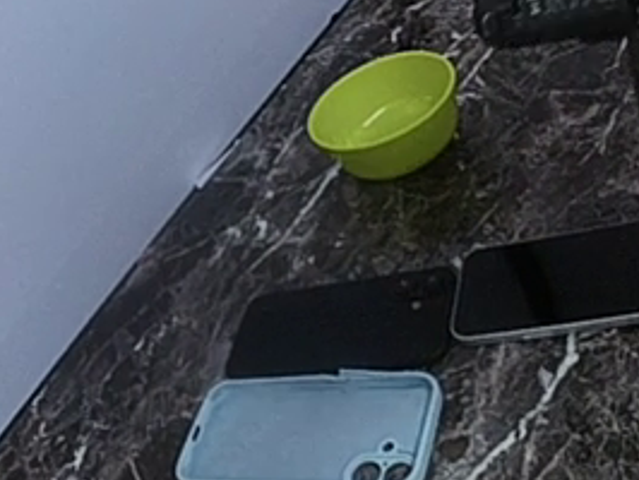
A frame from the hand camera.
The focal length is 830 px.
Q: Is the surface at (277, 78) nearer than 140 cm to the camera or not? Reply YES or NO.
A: YES
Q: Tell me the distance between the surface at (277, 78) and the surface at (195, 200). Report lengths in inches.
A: about 7.6 in
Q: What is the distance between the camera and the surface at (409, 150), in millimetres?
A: about 554 mm
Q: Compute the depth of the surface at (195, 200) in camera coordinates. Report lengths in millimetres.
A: about 697 mm
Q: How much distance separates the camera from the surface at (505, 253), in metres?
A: about 0.483 m
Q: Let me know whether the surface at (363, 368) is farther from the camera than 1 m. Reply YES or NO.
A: NO
